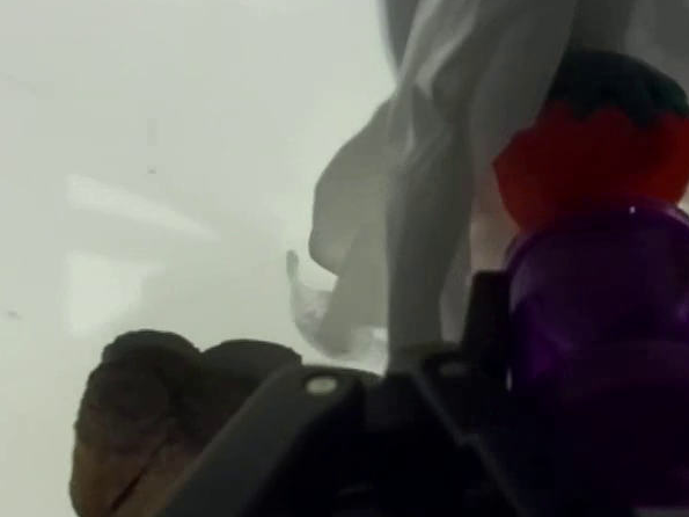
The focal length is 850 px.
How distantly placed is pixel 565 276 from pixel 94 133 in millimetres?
125

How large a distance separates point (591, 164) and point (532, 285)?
0.030m

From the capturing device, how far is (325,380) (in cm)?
12.1

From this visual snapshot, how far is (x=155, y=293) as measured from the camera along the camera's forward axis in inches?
9.77

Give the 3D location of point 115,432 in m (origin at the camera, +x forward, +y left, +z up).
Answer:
(0.244, 0.061, -0.047)

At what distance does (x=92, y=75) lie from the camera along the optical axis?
8.07 inches

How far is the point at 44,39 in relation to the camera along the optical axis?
200mm

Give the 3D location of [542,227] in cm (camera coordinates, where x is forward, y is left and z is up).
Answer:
(16.1, -3.8, 0.6)

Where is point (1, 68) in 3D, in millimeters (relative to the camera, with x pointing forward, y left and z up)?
(205, 77, 44)

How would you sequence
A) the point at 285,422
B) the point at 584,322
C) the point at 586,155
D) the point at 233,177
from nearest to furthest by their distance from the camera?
the point at 285,422
the point at 584,322
the point at 586,155
the point at 233,177

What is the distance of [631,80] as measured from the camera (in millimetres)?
167

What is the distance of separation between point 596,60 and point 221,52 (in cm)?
8.5

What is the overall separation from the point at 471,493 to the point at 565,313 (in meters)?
0.045

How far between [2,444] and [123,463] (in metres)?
0.063

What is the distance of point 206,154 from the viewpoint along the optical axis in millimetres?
218

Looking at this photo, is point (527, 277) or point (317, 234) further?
point (317, 234)

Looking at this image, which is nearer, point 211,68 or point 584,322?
point 584,322

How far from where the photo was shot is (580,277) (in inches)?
5.71

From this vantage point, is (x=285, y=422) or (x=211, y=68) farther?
(x=211, y=68)

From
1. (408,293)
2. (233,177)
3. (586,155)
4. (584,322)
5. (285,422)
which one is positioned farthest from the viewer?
(233,177)

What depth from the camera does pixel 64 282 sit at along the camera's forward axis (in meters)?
0.247

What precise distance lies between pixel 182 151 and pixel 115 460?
3.57 inches

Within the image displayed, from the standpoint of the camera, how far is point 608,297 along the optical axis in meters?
0.140
